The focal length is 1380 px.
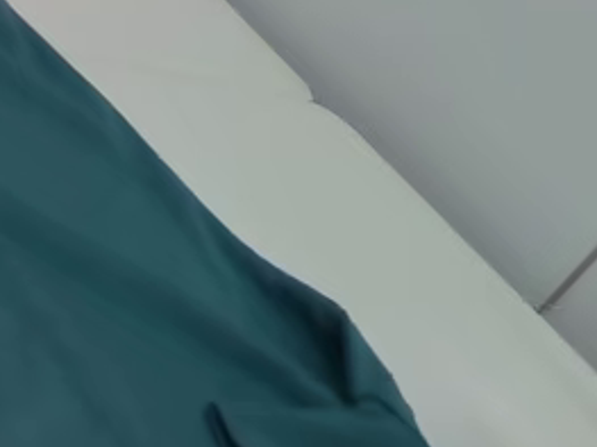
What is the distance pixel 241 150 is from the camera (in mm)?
725

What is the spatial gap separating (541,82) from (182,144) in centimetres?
32.4

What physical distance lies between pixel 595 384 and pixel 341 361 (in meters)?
0.33

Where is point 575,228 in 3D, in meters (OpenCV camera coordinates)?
(0.183, 0.003, 0.904)

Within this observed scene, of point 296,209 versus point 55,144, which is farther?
point 296,209

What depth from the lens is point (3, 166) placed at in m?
0.51

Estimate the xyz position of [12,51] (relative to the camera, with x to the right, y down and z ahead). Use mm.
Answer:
(-122, -74, 601)

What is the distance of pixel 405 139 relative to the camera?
94.9cm

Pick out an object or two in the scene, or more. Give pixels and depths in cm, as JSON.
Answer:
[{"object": "bare white table", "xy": [416, 221], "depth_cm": 84.1}]

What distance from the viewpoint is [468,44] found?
0.93 m

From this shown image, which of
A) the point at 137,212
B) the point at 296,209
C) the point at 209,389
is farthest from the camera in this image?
the point at 296,209

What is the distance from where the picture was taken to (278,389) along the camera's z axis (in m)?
0.51

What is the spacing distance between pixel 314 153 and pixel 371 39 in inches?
6.87

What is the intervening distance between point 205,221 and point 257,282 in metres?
0.04

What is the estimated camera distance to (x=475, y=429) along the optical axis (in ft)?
2.09

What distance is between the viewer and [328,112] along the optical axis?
903 millimetres

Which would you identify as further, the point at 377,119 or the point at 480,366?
the point at 377,119

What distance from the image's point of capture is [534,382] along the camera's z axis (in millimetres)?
748
